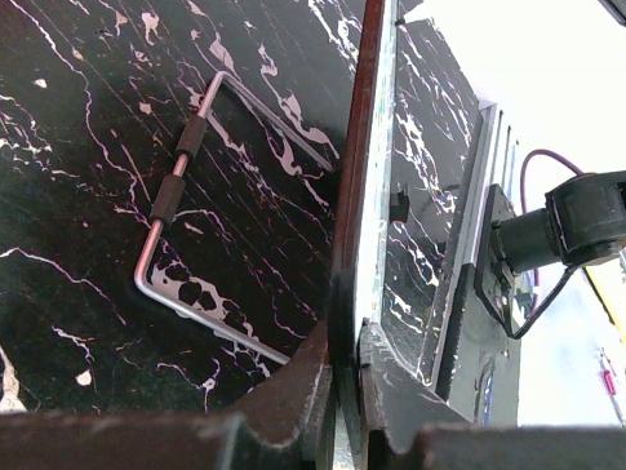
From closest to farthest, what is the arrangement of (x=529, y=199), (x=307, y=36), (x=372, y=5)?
(x=372, y=5) < (x=307, y=36) < (x=529, y=199)

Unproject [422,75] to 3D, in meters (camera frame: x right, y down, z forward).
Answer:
(0.124, -0.179, 0.571)

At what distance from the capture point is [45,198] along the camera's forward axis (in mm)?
209

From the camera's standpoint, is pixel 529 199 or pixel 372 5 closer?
pixel 372 5

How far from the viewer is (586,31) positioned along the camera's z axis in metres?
0.67

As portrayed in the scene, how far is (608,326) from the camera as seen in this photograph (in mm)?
920

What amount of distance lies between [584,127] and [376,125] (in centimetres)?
77.4

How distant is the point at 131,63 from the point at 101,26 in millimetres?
20

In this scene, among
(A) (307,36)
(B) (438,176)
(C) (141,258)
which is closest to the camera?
(C) (141,258)

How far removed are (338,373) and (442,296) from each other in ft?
1.16

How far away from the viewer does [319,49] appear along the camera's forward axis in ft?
1.36

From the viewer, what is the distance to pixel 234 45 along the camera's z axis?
1.091ft

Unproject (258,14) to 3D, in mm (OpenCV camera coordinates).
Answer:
(-37, -153, 364)

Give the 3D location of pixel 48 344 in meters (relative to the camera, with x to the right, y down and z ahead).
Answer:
(-0.098, 0.041, 0.190)

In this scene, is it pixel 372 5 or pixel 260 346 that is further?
pixel 260 346

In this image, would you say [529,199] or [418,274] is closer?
[418,274]

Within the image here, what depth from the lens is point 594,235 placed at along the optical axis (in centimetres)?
46.6

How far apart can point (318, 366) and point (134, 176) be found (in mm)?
170

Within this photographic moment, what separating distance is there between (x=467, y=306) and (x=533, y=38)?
1.454ft

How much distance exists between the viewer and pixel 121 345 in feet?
0.69

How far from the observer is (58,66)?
0.23 meters

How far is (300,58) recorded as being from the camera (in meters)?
0.39

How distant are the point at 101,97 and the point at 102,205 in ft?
0.18
